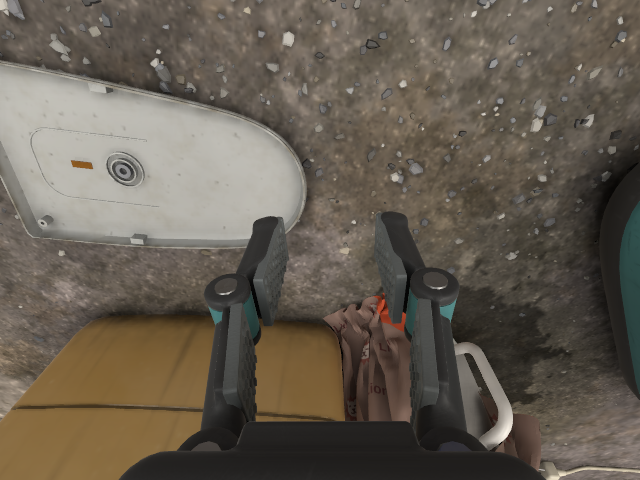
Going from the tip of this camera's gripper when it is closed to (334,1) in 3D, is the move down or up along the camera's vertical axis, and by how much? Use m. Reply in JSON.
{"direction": "up", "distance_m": 0.206}

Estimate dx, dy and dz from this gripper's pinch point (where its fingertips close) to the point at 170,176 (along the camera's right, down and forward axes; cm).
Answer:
(-17.3, -7.8, 21.4)

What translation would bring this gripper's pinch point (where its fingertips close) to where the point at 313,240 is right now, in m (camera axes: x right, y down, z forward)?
(-0.013, -0.005, 0.262)

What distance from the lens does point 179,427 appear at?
0.33 metres

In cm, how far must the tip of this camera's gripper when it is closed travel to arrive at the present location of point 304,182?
21.2

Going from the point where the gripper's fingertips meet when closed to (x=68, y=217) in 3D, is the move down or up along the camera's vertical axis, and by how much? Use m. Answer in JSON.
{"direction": "up", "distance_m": 0.034}

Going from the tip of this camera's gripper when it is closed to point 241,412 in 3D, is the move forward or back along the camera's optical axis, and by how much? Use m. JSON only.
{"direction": "back", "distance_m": 0.058}

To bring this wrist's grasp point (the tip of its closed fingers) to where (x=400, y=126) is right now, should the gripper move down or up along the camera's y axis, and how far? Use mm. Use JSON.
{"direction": "up", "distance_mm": 122}

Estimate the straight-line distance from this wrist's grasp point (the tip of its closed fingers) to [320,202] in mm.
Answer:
237

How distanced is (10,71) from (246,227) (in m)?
0.26

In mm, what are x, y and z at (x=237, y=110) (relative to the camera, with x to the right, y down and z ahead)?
(-83, -130, 312)

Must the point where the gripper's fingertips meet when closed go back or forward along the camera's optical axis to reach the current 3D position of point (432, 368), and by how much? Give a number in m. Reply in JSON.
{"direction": "back", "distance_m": 0.061}

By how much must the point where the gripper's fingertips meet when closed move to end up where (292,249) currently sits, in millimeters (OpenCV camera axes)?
(-40, 6, 271)

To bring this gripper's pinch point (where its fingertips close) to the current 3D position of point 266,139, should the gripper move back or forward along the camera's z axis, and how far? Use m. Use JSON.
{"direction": "forward", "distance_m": 0.188}

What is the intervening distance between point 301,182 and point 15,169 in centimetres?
32.0

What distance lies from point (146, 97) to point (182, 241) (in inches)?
6.58

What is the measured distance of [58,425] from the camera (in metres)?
0.33

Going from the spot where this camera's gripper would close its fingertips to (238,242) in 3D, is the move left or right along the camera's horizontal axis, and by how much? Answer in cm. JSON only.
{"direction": "left", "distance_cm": 10.7}

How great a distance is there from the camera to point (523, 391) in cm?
57.7

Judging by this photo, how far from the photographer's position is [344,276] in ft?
1.41
